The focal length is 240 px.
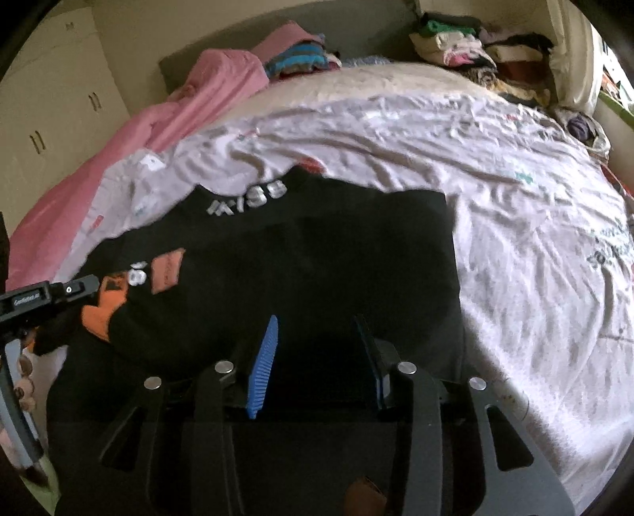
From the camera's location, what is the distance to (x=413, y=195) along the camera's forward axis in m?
0.188

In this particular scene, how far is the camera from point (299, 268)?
0.176 metres

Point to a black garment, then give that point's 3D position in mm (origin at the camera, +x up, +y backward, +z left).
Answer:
[317,270], at (-7, -170, -2)

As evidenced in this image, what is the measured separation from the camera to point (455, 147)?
0.892 feet

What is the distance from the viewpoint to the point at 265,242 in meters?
0.198

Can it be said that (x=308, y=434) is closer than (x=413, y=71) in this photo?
Yes

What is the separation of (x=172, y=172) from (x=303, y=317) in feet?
1.405

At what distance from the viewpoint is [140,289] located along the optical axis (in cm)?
19.5

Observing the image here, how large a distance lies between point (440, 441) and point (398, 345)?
0.271 feet

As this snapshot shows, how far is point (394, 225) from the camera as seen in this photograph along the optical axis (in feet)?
0.569

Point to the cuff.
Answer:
(105,310)

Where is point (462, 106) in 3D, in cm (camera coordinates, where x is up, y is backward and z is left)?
(32.7, -36.8, -31.4)

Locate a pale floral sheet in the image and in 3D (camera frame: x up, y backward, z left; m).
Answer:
(515, 199), at (0.066, -0.187, -0.214)

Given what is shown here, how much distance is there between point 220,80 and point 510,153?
3.755ft

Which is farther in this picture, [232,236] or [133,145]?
[133,145]

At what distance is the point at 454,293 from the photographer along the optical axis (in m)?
0.132

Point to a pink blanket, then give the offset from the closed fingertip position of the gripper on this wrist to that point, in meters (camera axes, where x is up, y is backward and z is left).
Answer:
[159, 119], offset (0.608, -0.583, 0.634)

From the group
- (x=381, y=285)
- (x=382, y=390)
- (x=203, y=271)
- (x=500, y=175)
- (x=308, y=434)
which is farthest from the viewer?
(x=500, y=175)

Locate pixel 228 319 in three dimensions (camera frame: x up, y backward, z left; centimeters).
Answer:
(-4.1, -16.0, 6.0)

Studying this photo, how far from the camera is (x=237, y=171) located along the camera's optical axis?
1.092ft

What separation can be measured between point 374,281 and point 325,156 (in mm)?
220
